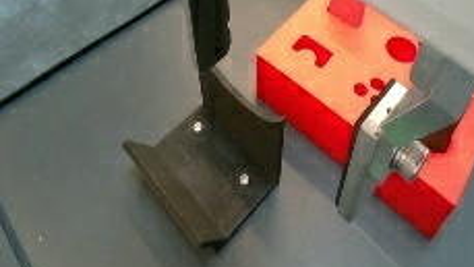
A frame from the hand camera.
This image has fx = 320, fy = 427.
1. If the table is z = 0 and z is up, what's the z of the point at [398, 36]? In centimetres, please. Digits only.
5
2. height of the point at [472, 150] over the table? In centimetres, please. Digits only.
5
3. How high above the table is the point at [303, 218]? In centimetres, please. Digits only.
0
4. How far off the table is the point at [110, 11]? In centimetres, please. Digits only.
2
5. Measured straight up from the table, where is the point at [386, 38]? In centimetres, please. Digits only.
5
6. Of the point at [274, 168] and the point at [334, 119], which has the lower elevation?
point at [274, 168]
